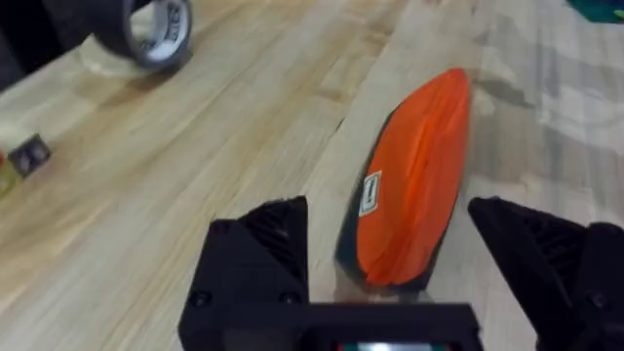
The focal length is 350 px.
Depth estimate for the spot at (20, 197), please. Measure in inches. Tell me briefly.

In camera coordinates, the spot at (20, 197) has a depth of 11.5 inches.

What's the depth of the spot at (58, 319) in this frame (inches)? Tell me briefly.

The camera is separated from the spot at (58, 319) by 9.5 inches.

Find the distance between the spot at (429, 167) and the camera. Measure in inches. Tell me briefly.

The spot at (429, 167) is at a depth of 9.9 inches.

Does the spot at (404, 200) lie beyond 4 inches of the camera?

yes

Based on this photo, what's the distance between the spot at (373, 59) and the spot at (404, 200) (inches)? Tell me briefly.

The distance separating the spot at (373, 59) and the spot at (404, 200) is roughly 11.8 inches.

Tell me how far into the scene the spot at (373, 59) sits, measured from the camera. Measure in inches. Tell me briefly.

In this image, the depth of the spot at (373, 59) is roughly 18.9 inches.

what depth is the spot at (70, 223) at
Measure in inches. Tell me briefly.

The spot at (70, 223) lies at roughly 11.2 inches from the camera.

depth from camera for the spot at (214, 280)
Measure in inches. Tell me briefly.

Measured from the camera, the spot at (214, 280) is 4.3 inches away.

